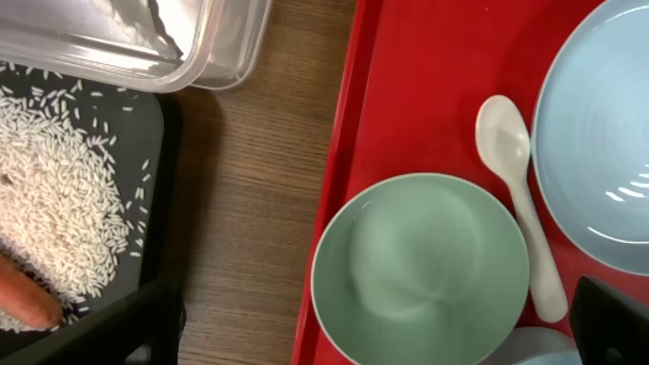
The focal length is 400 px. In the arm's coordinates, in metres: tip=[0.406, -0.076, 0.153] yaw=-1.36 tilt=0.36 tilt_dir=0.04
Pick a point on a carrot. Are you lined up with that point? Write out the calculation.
Carrot: pixel (16, 295)
Spot straight below the gripper: (364, 196)
Offset right in the picture ~ -0.201 m
Offset up in the picture ~ -0.063 m
Picture right, in the arm's axes = (cos(yaw), sin(yaw)) = (cos(-1.36), sin(-1.36)) = (0.209, -0.978)
Picture up, in the arm's axes = (-sin(yaw), cos(yaw)) = (0.978, 0.209)
Move = offset right * picture right + offset up * picture up = -0.201 * (0.209, -0.978) + (-0.063) * (0.978, 0.209) = (-0.104, 0.183) m
Goal = tip + move = (0.406, -0.076) + (-0.104, 0.183) = (0.302, 0.107) m
Length of the move = sqrt((-0.104)**2 + 0.183**2) = 0.210 m
Lined up (within 0.02 m)? 0.210 >= 0.02, so no
